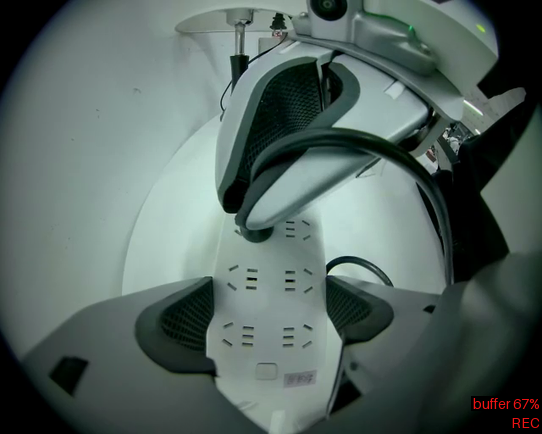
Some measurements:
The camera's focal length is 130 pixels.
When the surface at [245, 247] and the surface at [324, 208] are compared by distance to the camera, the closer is the surface at [245, 247].
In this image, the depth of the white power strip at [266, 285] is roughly 2.9 inches.
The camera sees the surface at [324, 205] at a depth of 6.2 inches.
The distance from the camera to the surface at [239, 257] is 3.1 inches.
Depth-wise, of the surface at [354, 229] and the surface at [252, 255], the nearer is the surface at [252, 255].
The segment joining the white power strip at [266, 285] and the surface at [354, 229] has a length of 5.3 inches.
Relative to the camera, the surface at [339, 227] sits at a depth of 5.7 inches.
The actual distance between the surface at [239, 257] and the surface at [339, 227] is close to 4.8 inches.
